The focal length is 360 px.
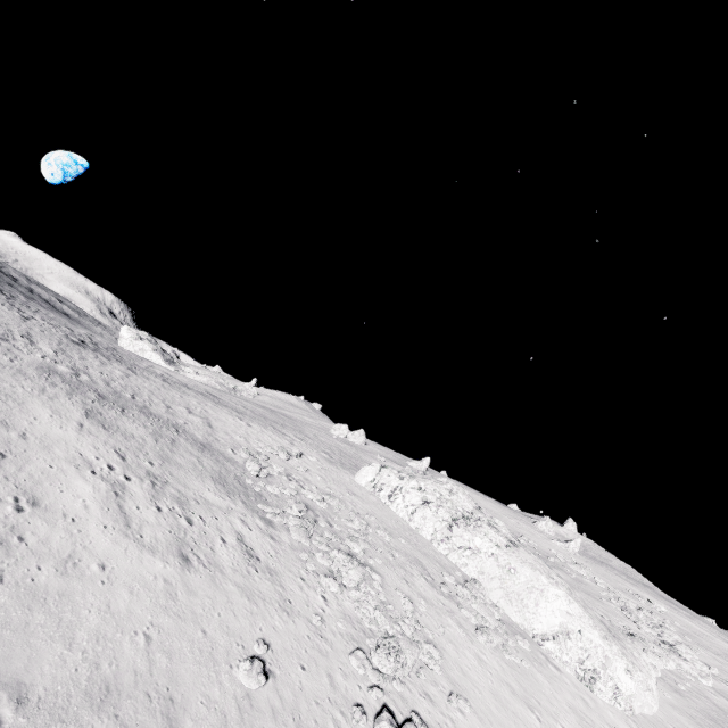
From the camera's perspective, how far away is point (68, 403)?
20609 mm

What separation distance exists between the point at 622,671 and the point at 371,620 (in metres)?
17.4

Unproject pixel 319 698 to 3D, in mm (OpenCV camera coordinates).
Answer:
(-1561, 11641, 12648)

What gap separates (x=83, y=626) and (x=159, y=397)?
2231 centimetres

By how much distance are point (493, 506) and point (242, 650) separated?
165 ft

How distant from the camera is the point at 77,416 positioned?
1975cm

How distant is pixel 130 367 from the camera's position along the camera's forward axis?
35.3 m

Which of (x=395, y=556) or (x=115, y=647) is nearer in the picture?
(x=115, y=647)

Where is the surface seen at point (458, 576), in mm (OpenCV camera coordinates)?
(6854, 15308, 26266)

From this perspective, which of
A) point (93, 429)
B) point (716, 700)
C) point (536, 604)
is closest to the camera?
point (93, 429)

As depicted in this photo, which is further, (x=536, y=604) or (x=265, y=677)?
(x=536, y=604)

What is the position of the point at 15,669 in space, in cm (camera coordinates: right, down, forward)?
(-828, 725, 864)

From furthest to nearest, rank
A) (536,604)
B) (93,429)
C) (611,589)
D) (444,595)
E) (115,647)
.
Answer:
(611,589), (536,604), (444,595), (93,429), (115,647)

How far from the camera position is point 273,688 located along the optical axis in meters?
12.0

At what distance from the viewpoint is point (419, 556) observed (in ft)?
85.6

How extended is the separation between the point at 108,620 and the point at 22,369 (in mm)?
17696

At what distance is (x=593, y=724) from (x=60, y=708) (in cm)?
2389

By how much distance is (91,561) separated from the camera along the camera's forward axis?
40.2ft

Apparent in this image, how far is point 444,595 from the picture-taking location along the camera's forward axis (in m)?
23.0

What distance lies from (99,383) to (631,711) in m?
39.1

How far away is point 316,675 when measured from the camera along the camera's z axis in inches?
528

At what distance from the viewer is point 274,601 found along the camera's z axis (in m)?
15.4

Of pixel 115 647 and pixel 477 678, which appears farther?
pixel 477 678
